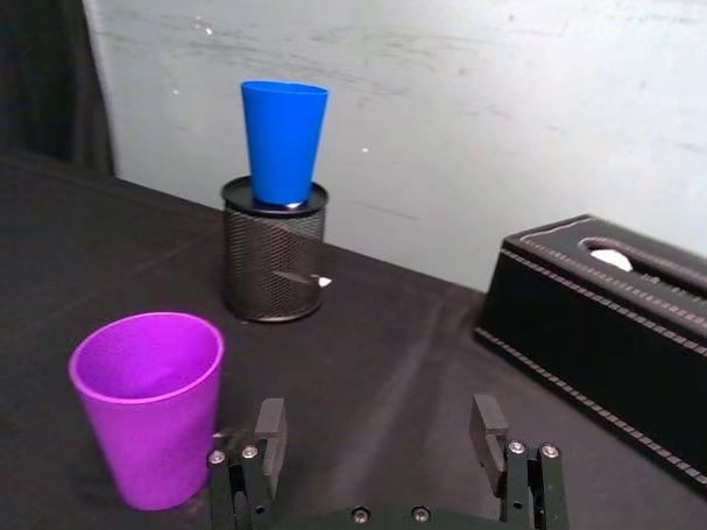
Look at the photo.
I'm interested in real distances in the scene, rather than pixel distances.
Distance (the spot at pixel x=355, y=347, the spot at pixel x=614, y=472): 19cm
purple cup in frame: true
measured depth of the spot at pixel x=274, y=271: 35cm
